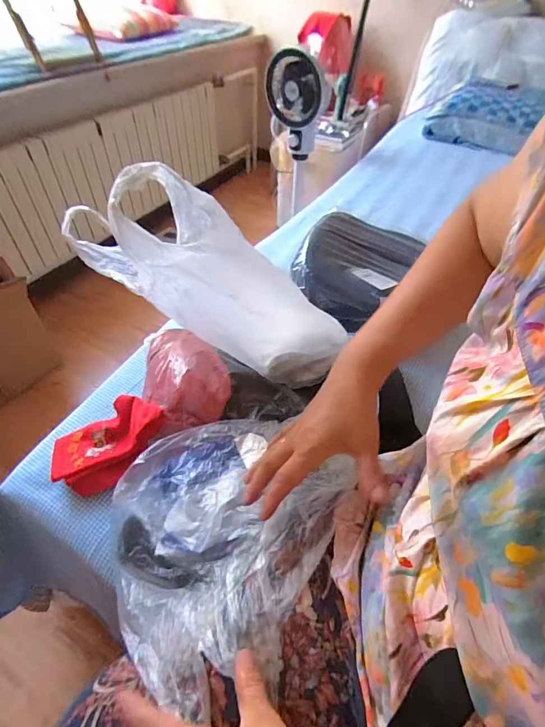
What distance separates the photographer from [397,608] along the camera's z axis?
283 millimetres

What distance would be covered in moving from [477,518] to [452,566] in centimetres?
3.9

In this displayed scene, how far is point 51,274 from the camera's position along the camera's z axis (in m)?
1.485

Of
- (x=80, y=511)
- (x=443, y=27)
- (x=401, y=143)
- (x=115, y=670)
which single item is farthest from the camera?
(x=443, y=27)

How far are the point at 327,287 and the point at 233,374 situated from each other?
24.1cm

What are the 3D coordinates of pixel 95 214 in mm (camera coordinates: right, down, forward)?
(-258, -216, 562)

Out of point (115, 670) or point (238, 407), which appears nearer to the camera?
point (115, 670)

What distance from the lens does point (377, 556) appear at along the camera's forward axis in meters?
0.331

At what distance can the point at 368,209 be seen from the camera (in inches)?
42.33

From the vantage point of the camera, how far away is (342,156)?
65.05 inches

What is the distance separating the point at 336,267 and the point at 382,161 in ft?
2.719

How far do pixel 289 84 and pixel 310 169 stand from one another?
0.346 metres

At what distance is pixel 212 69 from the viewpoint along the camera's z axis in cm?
196.3

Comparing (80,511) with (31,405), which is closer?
(80,511)

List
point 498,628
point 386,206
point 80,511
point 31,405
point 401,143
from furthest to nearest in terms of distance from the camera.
point 401,143, point 31,405, point 386,206, point 80,511, point 498,628

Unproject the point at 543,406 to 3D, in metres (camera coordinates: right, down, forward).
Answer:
(0.131, 0.021, 0.187)

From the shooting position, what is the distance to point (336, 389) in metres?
0.370

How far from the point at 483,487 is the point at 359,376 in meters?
0.166

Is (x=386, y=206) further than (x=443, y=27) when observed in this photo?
No

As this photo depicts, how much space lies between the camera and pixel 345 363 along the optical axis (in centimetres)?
38.3

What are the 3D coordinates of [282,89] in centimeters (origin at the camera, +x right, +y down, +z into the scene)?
(3.2, -88.4, 124.6)

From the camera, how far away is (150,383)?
570 mm

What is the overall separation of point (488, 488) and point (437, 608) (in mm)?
108
